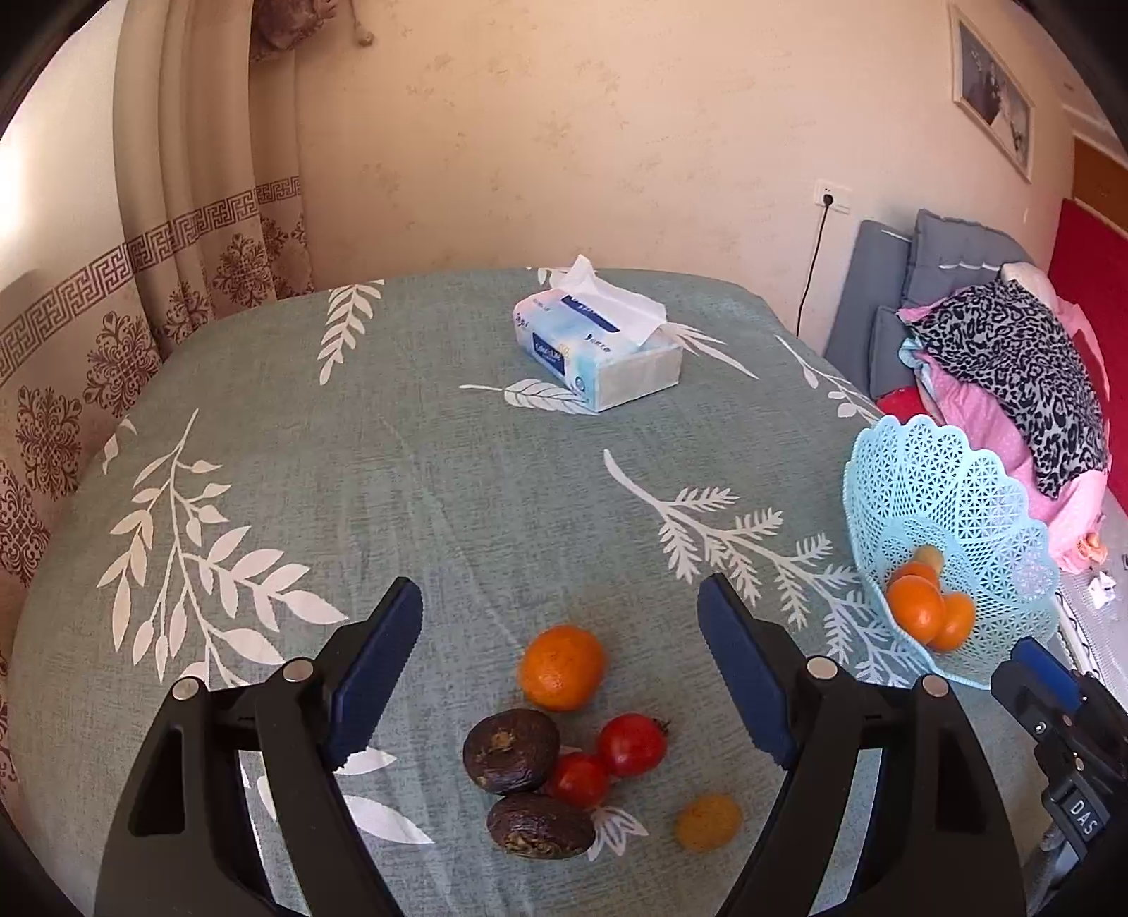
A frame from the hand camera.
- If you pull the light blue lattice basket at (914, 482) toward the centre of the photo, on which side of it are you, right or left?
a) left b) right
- a
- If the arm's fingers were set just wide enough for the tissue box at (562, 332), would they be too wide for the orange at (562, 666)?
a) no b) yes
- b
